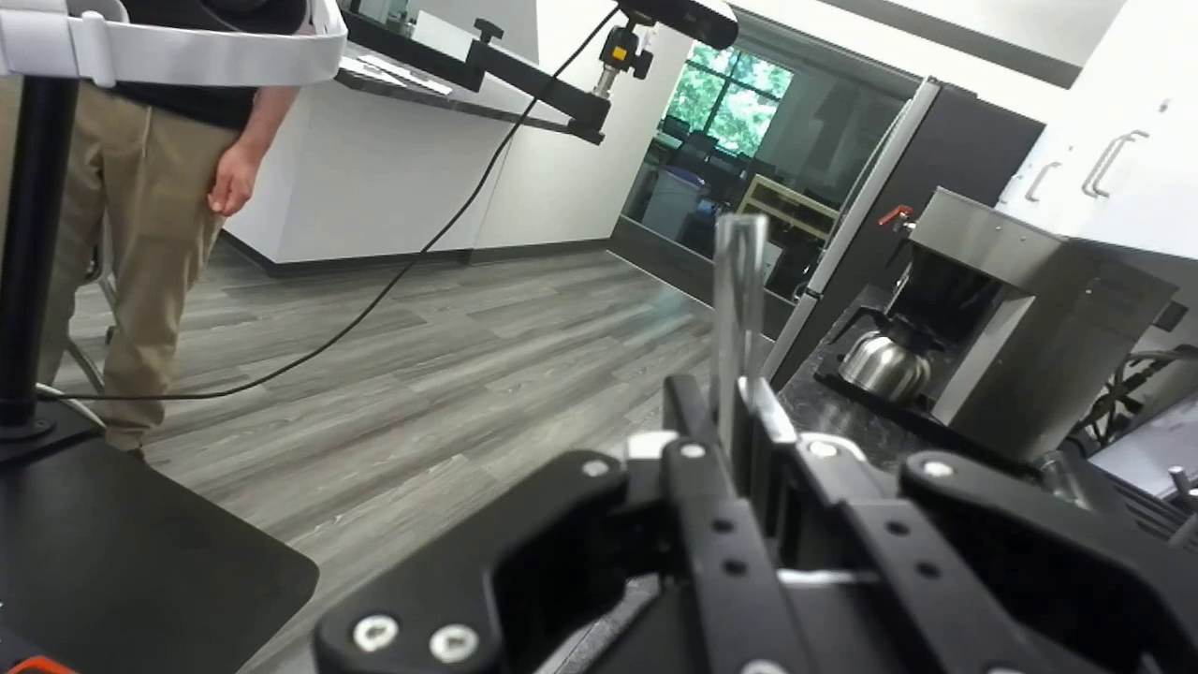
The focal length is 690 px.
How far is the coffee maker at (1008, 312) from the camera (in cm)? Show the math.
True span ~ 39.1 cm
Edge pixels: (937, 426), (1057, 236)
Apparent span = sqrt((1057 - 937)**2 + (426 - 236)**2) = 225 px
Depth = focal length * true span / apparent span = 690 * 39.1 / 225 = 119.9 cm
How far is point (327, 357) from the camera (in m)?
2.411
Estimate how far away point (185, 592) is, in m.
0.468
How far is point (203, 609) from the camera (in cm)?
46.2
